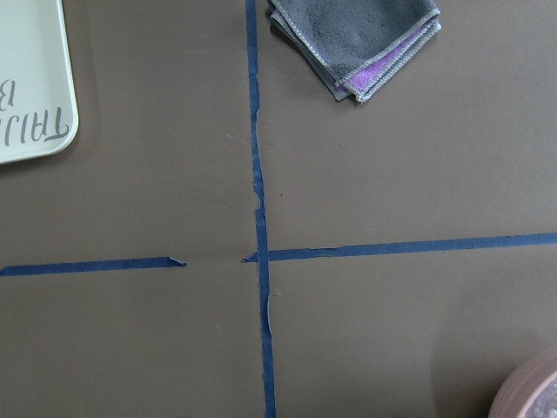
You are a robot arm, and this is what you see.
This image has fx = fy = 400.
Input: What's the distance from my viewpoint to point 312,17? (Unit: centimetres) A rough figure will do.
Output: 38 centimetres
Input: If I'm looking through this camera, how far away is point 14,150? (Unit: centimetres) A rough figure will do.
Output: 40 centimetres
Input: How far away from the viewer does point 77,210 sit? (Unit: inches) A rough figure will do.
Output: 16 inches
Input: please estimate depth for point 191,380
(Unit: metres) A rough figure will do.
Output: 0.38 metres
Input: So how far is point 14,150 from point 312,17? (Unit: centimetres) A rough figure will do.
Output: 32 centimetres
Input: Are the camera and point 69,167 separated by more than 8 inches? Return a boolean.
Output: true
